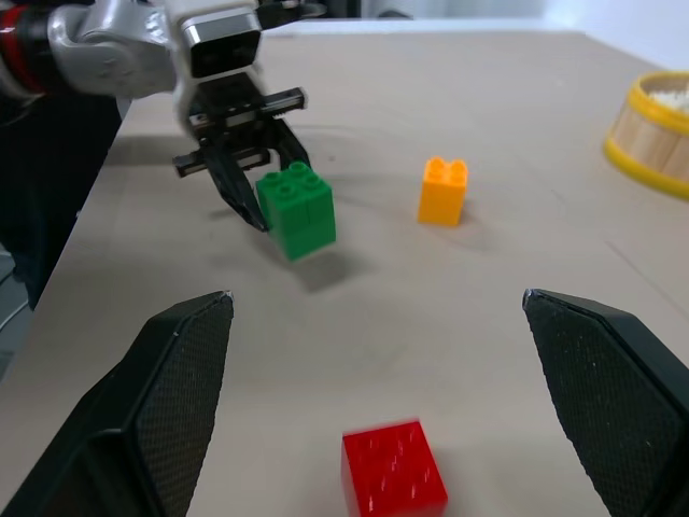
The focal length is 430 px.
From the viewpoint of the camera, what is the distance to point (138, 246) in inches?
11.16

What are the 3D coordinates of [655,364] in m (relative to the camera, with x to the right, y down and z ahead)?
(0.049, 0.017, 0.066)

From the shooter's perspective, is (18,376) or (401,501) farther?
(18,376)

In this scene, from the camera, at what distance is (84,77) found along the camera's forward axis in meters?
0.290

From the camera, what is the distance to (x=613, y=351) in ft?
0.233

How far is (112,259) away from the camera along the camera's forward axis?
0.900ft

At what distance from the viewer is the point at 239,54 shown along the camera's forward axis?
241 mm

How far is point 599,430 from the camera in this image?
0.075 metres

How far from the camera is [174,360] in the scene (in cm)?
6.9

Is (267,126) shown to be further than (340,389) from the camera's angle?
Yes

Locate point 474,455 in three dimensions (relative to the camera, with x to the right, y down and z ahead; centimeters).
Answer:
(5.7, 8.3, 17.8)

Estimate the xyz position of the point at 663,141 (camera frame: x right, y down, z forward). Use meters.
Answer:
(0.275, -0.098, 0.356)

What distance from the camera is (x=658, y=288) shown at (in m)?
0.270

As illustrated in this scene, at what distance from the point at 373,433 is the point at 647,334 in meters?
0.106

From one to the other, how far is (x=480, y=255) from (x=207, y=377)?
238 millimetres

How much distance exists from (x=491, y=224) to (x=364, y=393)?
6.83 inches

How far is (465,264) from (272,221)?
0.420 feet

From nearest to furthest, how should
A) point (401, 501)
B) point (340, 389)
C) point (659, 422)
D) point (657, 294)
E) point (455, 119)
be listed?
point (659, 422) < point (401, 501) < point (340, 389) < point (657, 294) < point (455, 119)

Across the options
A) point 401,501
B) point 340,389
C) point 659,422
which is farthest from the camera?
point 340,389

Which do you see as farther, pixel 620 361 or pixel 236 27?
pixel 236 27

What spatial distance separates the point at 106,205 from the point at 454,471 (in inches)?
11.63

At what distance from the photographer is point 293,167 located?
0.250 m

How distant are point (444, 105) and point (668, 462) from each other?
47.9 centimetres
